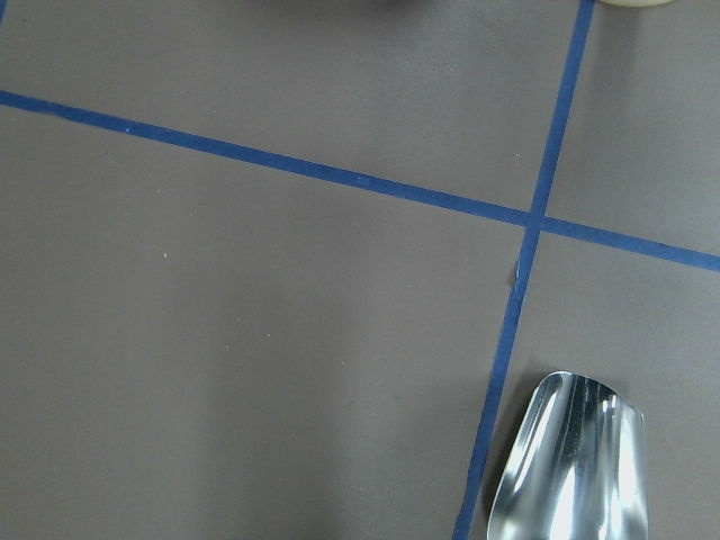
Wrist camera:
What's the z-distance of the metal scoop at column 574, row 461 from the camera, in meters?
It's about 0.332 meters away.
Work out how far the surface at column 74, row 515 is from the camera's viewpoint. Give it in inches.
Approximately 14.0 inches.
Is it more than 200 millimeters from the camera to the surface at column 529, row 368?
yes
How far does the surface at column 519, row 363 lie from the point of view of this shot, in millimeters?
350 millimeters.
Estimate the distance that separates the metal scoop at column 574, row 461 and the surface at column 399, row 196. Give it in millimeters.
~206 millimeters
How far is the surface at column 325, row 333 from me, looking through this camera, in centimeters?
Its depth is about 35.4 centimeters.
